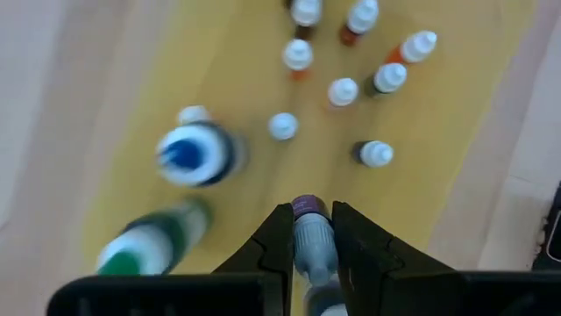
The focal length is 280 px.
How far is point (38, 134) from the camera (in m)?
0.231
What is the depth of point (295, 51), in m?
0.188
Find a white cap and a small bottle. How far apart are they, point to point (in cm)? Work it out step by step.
White cap: pixel (417, 47), depth ~ 19.1 cm
Small bottle: pixel (363, 14), depth ~ 18.7 cm
Offset across the image ~ 4.3 cm
Depth offset = 19.1 - 18.7 = 0.4 cm
Straight-line distance = sqrt(offset across the image**2 + depth offset**2) = sqrt(4.3**2 + 0.4**2) = 4.3 cm
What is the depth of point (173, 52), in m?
0.234
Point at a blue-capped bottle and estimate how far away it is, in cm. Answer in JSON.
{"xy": [202, 152], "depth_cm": 13.8}
